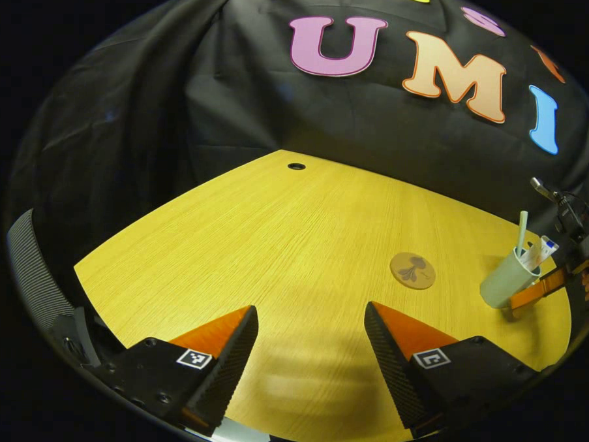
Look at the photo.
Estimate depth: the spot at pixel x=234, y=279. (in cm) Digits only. 23.8
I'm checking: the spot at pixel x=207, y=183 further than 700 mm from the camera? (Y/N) N.
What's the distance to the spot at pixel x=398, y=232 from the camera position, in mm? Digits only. 358
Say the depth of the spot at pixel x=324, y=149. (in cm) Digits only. 62.1
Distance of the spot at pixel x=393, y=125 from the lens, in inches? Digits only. 19.1
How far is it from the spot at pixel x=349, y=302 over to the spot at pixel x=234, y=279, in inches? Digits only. 5.6
